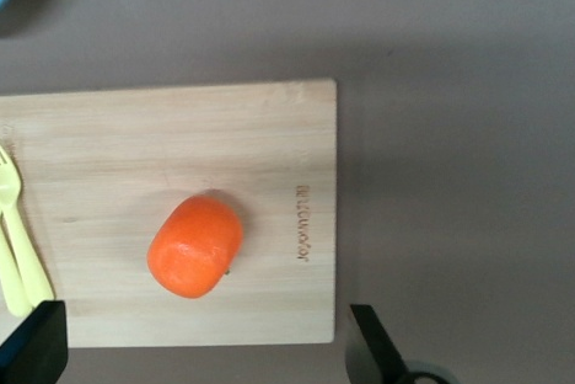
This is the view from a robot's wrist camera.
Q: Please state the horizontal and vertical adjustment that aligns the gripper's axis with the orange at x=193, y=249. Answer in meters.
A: 0.020 to the left and 0.021 down
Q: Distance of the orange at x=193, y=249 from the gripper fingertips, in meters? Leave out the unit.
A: 0.169
